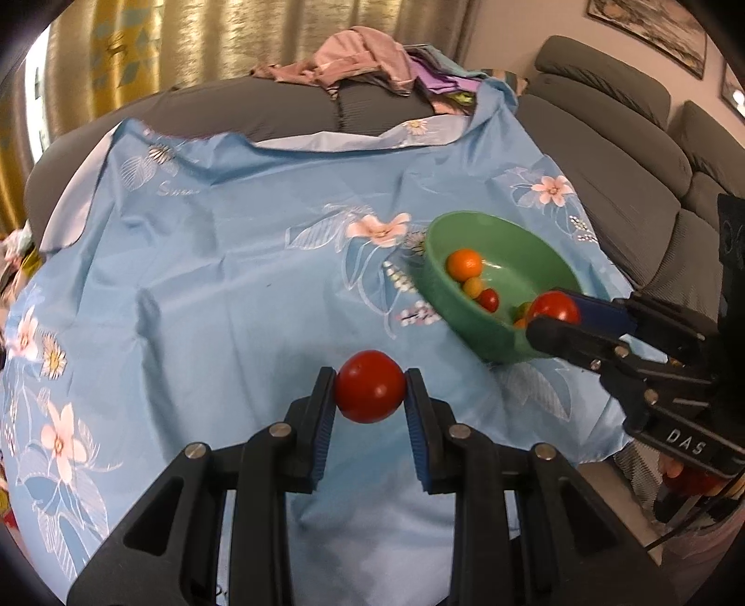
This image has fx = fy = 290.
1. First claim: the red tomato at 371,383 is not nearer the camera than the large orange at 464,264. Second claim: the large orange at 464,264 is not nearer the camera than the red tomato at 371,383. Which is mistaken, the second claim or the first claim?
The first claim.
2. Would the blue flowered cloth at 208,272 mostly fit inside a crop of the image's left half?
Yes.
3. Is the blue flowered cloth at 208,272 most distant from the right or left edge of the photo?
Right.
